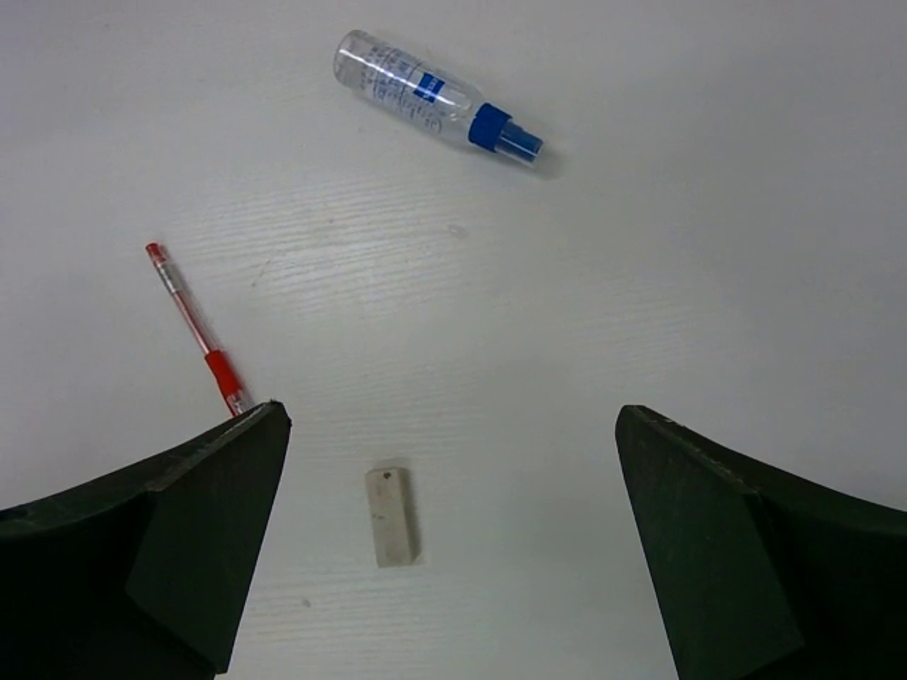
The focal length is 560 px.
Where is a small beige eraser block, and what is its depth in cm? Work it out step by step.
Location: (389, 482)
Endpoints: (385, 468), (398, 566)
Apparent size = √((398 − 385)² + (566 − 468)²) = 99 px
Actual size ≈ 5.5 cm
Depth = focal length × actual size ÷ apparent size = 560 × 5.5 ÷ 99 = 31.1 cm
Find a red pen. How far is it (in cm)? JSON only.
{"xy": [237, 400], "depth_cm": 33.8}
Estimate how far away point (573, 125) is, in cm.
31.3
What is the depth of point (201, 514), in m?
0.102
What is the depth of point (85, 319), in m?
0.365
